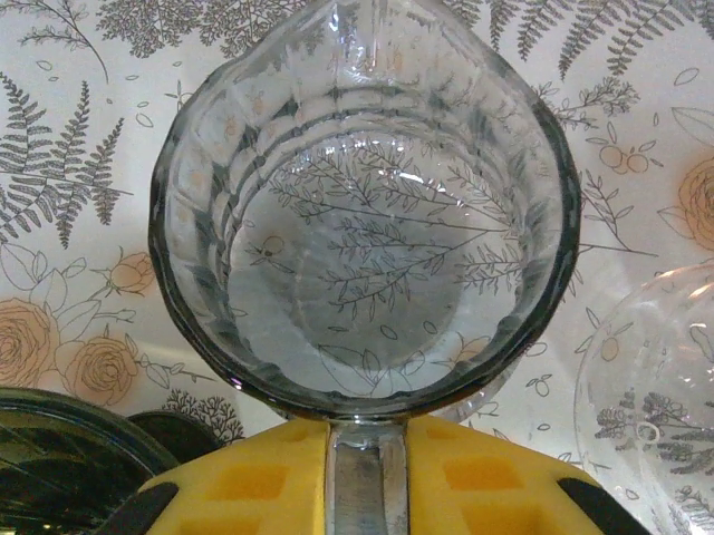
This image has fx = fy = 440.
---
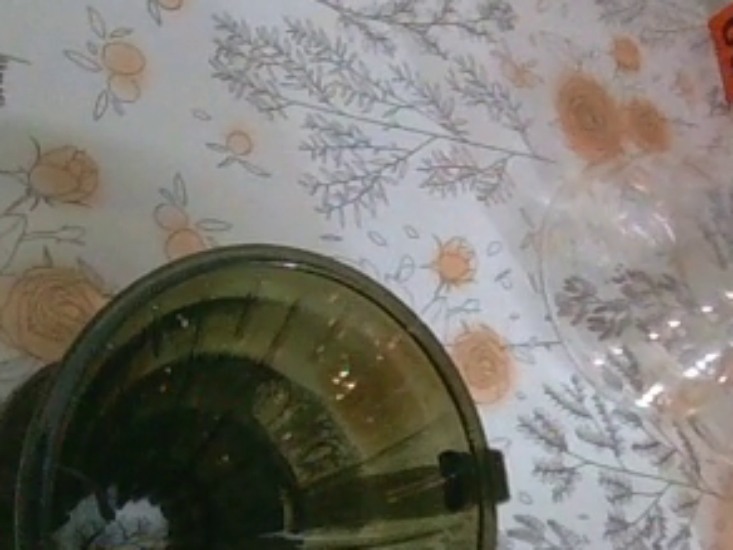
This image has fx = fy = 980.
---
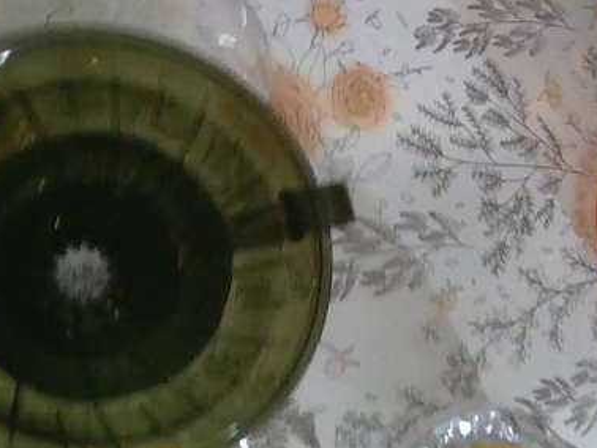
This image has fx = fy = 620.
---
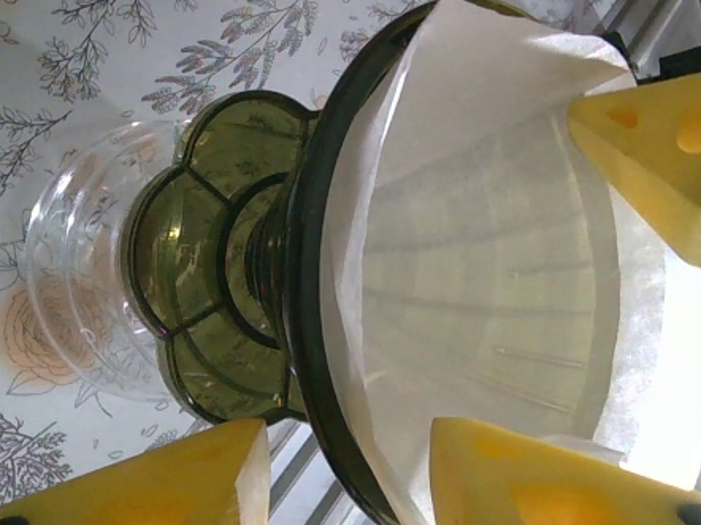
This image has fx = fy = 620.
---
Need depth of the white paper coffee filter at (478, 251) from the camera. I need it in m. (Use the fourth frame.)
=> 0.15 m
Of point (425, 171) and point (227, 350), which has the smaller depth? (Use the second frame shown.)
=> Point (227, 350)
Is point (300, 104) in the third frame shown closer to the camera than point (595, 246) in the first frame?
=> No
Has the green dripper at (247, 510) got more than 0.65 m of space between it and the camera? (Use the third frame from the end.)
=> No
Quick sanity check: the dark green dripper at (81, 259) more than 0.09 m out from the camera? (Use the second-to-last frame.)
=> Yes
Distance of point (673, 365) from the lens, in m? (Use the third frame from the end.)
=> 0.36 m
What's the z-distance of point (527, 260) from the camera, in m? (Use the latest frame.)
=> 0.15 m
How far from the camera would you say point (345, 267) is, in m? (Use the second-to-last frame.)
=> 0.26 m
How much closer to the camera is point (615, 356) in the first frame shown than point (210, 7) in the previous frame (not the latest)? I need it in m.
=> 0.09 m
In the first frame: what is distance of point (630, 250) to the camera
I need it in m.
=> 0.17 m
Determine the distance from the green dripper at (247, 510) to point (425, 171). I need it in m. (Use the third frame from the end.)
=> 0.15 m
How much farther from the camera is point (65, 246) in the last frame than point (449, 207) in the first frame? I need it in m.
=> 0.06 m
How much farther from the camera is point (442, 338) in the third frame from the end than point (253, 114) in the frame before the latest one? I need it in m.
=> 0.19 m
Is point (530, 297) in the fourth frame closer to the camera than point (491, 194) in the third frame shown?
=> Yes
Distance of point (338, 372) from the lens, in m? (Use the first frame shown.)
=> 0.16 m
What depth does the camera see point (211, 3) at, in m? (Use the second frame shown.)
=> 0.33 m
